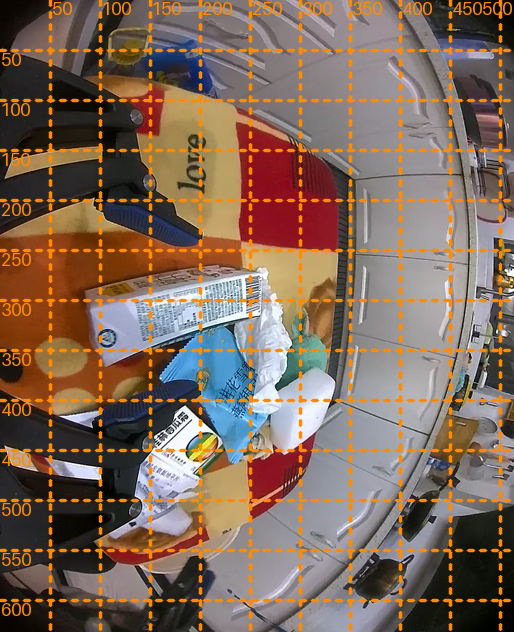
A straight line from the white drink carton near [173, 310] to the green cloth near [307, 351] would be 147 millimetres long.
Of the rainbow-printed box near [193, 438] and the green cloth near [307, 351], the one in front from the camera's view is the rainbow-printed box.
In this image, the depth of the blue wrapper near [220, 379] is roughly 189 millimetres.
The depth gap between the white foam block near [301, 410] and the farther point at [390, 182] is 841 millimetres.
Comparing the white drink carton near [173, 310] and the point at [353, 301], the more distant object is the point at [353, 301].
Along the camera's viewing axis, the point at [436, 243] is 906 millimetres out.
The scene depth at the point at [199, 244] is 190 millimetres.
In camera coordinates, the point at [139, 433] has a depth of 70 millimetres.
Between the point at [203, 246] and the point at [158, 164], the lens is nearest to the point at [158, 164].
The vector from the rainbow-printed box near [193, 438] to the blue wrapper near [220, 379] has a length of 58 millimetres.
